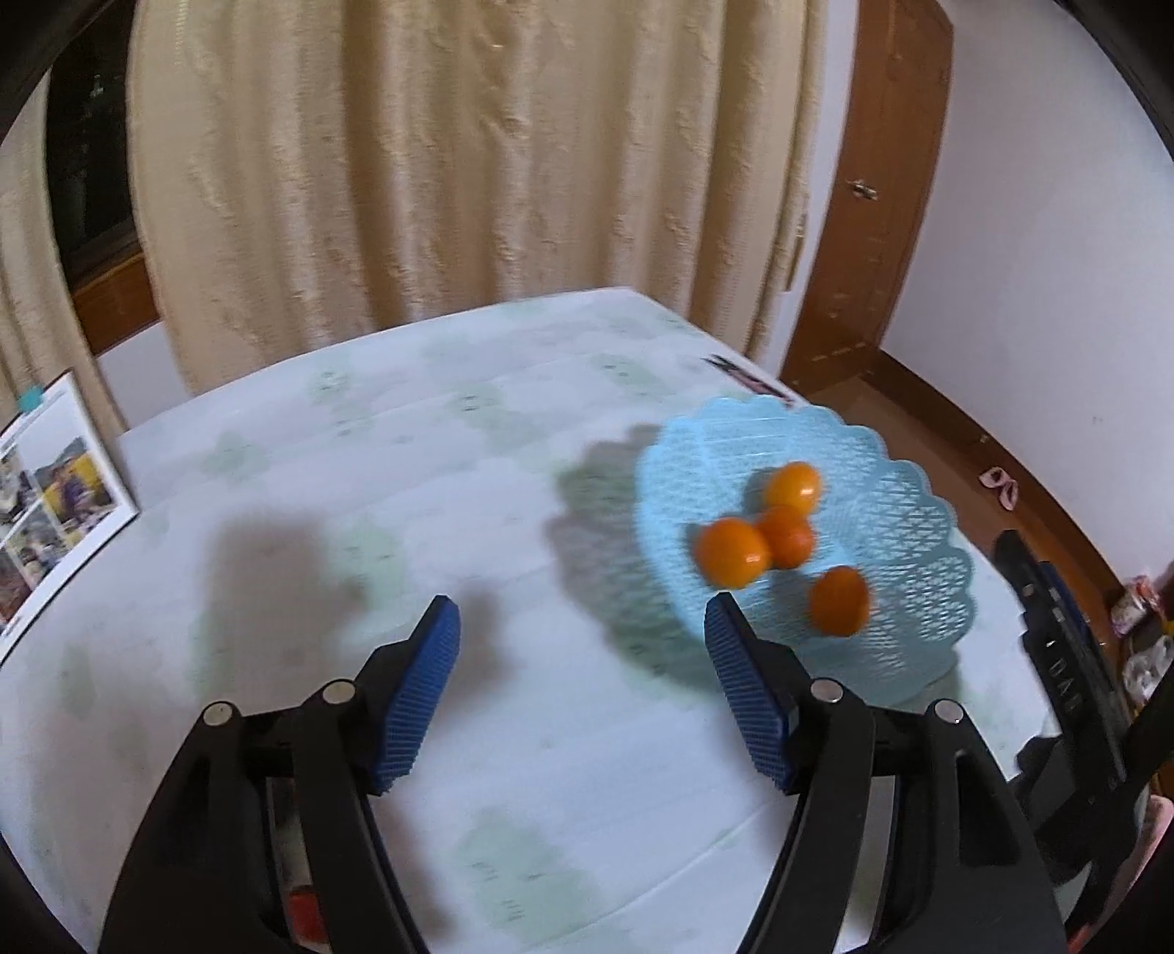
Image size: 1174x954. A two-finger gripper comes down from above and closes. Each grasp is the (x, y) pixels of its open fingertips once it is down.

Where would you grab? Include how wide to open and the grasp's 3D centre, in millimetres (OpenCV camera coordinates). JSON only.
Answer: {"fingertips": [[819, 572], [834, 668]], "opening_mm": 64, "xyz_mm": [138, 75, 221]}

